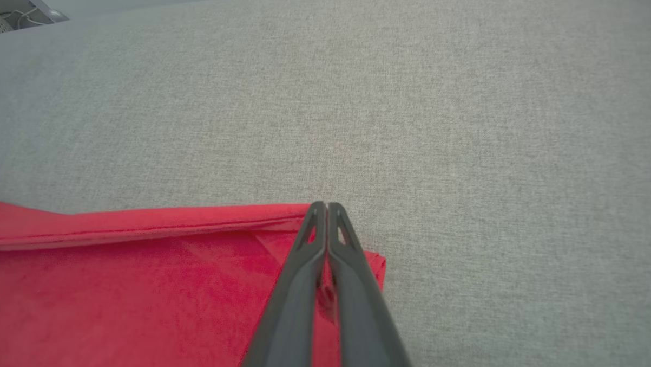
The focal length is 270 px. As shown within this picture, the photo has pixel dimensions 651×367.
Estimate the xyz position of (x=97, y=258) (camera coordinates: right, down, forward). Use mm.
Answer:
(-161, 53, 175)

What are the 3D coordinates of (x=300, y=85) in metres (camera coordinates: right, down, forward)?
(-0.020, -0.078, 0.211)

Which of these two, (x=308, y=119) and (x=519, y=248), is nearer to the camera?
(x=519, y=248)

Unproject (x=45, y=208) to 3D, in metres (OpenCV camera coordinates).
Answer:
(-0.224, 0.020, 0.195)

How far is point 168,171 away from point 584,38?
1.130ft

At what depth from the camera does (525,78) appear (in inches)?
7.69

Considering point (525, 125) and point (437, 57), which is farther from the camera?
point (437, 57)

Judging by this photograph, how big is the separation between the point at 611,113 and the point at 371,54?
0.572ft

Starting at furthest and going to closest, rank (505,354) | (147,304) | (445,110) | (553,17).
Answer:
(553,17) > (445,110) > (147,304) > (505,354)

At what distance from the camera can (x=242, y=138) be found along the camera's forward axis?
0.643ft

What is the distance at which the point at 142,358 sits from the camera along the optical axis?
15.0 cm

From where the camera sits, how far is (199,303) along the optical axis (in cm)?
15.7

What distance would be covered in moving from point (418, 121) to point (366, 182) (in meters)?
0.059

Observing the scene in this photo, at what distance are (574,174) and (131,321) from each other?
0.292m

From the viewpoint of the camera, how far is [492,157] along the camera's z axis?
172 millimetres

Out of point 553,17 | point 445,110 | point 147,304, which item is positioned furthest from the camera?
point 553,17

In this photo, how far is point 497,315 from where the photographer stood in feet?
0.462

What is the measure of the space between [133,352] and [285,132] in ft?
0.562

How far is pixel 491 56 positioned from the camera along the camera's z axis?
0.206m

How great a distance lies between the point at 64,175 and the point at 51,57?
188 millimetres

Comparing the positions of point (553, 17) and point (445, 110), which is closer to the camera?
point (445, 110)

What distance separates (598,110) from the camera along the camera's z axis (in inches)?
7.10

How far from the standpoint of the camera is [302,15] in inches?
10.08
